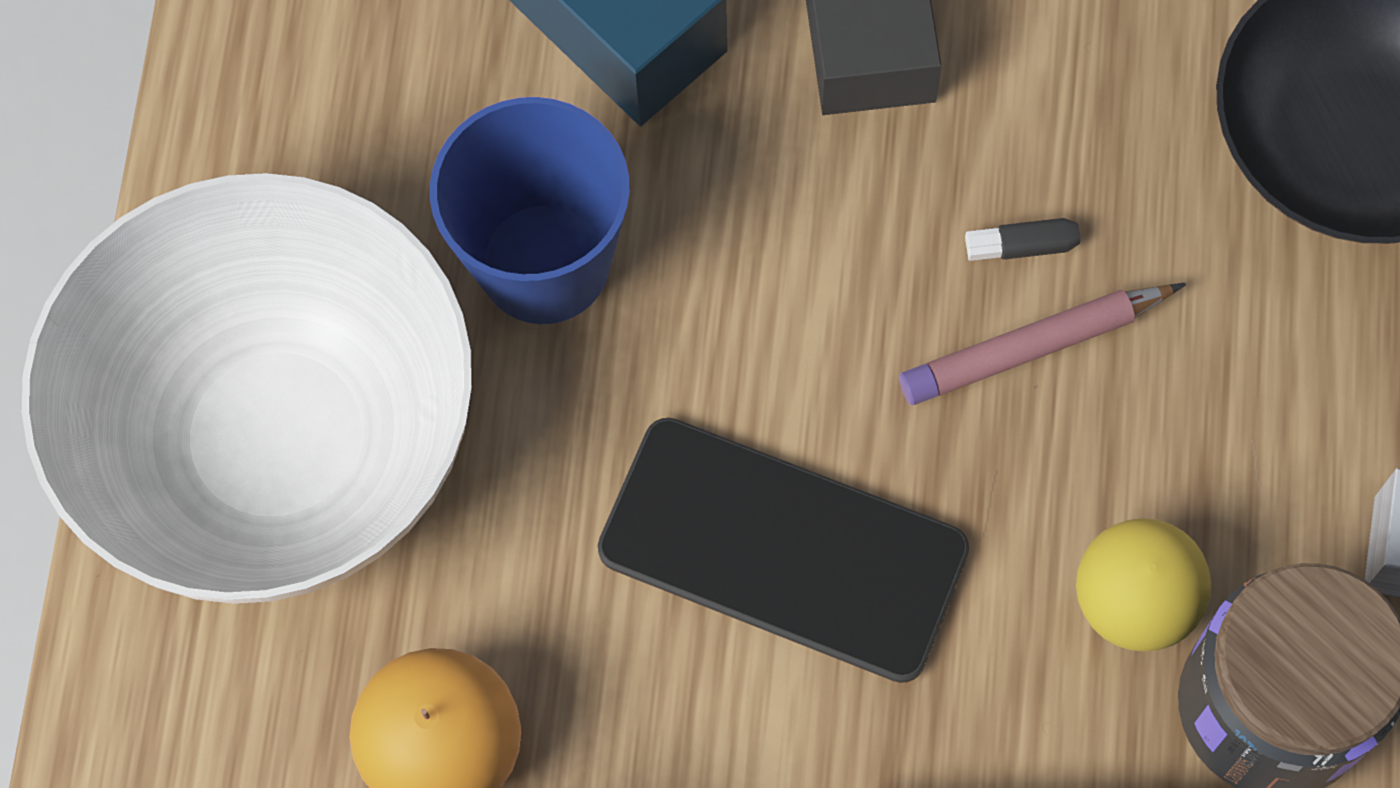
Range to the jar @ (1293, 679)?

1.1 m

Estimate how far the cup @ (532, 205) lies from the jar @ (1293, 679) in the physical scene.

0.4 m

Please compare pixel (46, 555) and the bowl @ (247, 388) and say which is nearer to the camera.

the bowl @ (247, 388)

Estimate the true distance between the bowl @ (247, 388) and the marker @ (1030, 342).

0.4 m

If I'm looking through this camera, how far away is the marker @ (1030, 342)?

1.2 m

